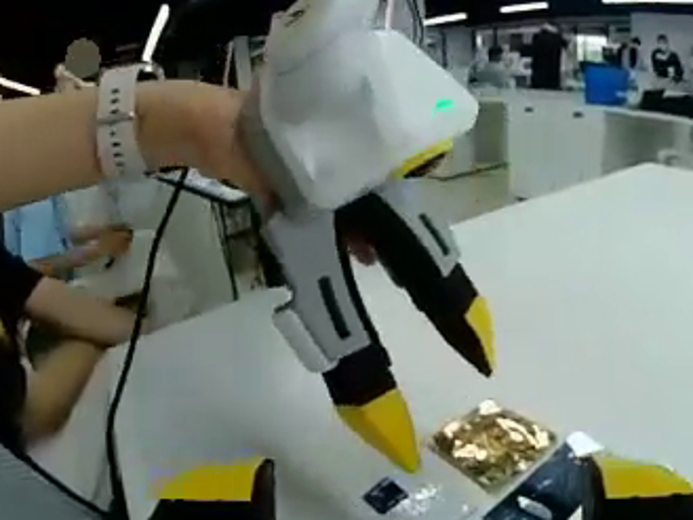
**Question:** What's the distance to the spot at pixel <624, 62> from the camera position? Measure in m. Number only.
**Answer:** 4.324

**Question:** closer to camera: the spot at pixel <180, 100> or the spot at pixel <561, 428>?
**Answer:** spot at pixel <180, 100>

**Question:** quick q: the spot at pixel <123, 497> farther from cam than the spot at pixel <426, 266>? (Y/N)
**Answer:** Y

